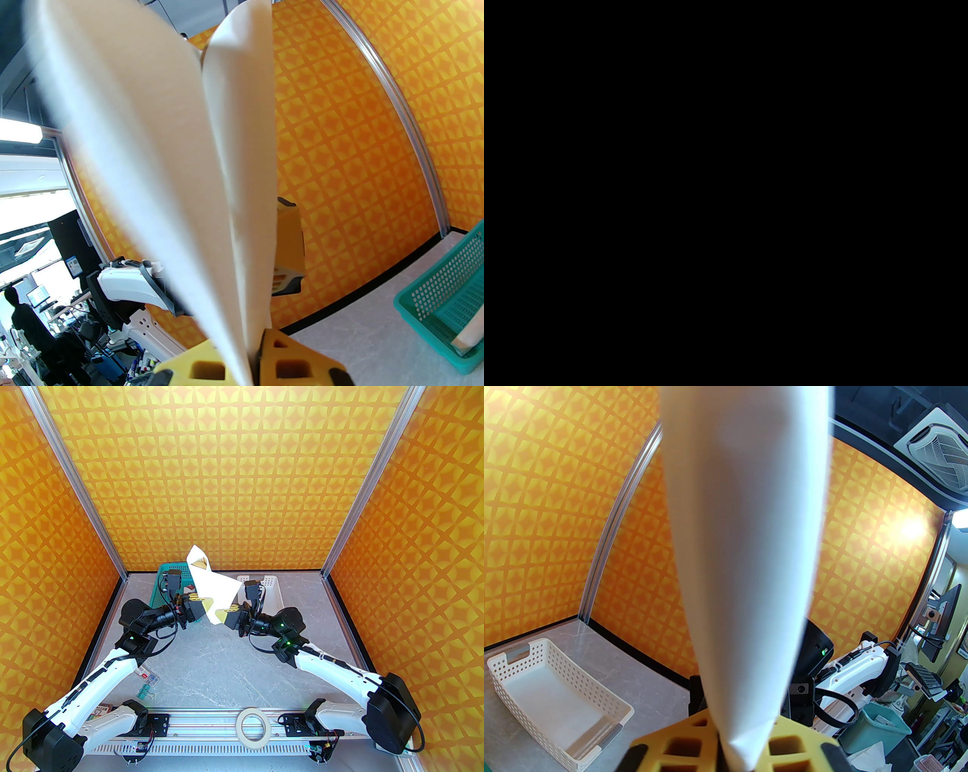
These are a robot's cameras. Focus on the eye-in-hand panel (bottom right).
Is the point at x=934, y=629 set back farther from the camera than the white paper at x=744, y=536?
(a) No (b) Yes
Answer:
b
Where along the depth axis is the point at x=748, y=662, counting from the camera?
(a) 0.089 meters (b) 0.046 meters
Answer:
b
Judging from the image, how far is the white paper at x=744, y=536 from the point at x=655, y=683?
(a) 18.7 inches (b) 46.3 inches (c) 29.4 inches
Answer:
c
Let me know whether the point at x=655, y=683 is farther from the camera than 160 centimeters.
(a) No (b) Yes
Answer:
a
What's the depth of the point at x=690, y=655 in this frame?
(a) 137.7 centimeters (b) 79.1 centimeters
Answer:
b
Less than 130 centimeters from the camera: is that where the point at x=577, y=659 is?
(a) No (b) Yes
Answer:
b
